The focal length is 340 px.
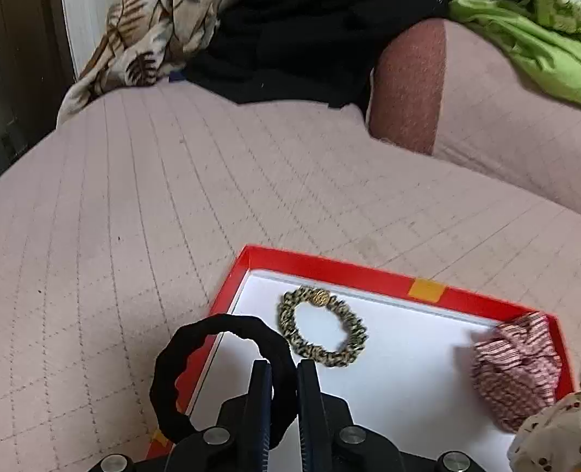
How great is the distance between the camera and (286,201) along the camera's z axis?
0.33m

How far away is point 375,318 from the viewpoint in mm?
225

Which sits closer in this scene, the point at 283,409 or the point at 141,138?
the point at 283,409

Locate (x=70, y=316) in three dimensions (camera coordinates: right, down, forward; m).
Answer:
(-0.172, 0.057, 0.215)

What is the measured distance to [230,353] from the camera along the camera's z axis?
0.20 meters

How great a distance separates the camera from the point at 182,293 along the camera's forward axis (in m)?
0.24

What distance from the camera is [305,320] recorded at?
0.22m

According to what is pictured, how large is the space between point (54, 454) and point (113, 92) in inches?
24.86

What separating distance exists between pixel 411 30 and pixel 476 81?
0.430ft

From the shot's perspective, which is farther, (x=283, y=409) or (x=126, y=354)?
(x=126, y=354)

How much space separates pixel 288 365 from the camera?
0.387 feet

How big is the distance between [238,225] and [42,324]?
0.631ft

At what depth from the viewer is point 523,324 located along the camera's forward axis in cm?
19.7

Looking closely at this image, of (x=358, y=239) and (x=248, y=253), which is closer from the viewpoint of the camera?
(x=248, y=253)

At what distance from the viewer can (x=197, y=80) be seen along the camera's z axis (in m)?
0.55

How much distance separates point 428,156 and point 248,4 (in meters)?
0.41

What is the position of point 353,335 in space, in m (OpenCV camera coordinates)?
(0.042, 0.065, 0.212)
